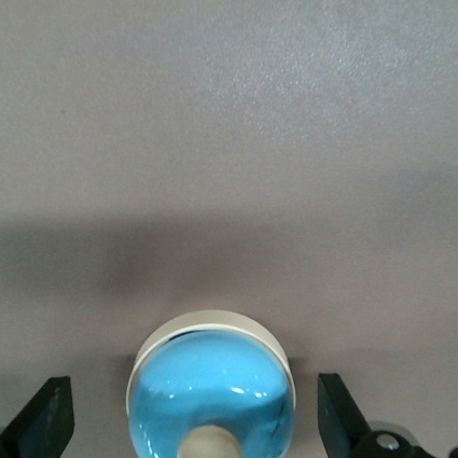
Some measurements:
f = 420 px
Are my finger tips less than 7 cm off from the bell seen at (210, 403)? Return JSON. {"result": true}
